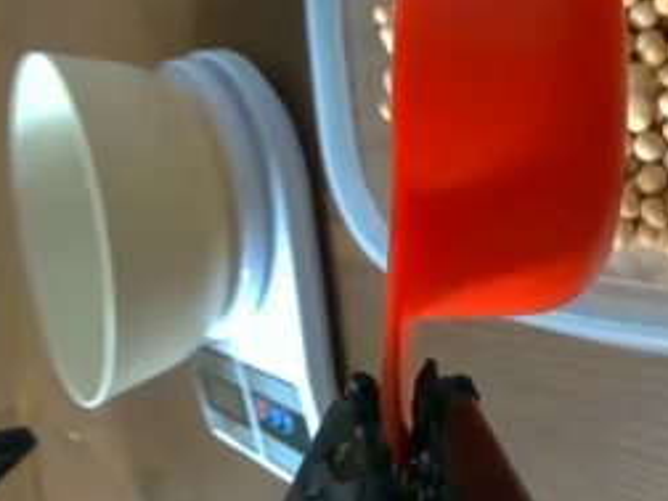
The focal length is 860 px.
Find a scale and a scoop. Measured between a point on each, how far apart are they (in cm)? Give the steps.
Scale: at (266, 356), depth ≈ 42.2 cm
Scoop: at (507, 6), depth ≈ 9.7 cm
Gap in the image plane ≈ 13.6 cm
Depth gap = 42.2 − 9.7 = 32.5 cm
Distance = √(gap in the image plane² + depth gap²) = √(13.6² + 32.5²) = 35.2 cm
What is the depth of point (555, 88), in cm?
9.6
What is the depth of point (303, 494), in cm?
7.7
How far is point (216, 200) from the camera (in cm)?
37.6
